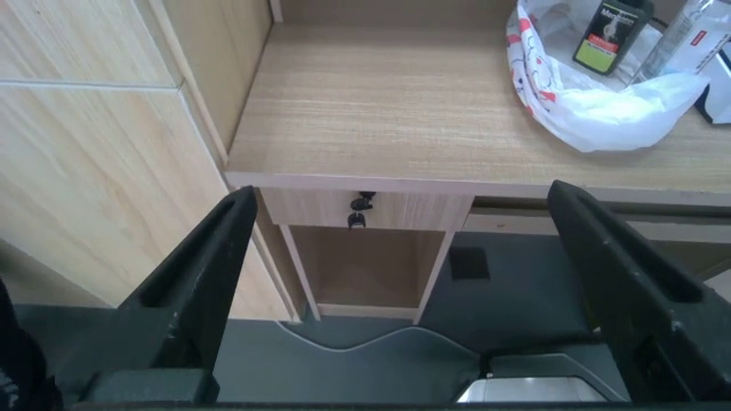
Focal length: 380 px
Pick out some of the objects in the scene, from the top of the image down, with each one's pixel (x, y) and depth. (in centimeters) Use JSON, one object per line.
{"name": "black bottle", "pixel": [615, 26], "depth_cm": 51.2}
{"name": "clear plastic bottle", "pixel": [701, 29], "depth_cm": 38.8}
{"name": "white plastic bag", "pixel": [587, 111], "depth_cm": 43.3}
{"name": "wooden cabinet", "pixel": [118, 119], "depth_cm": 40.3}

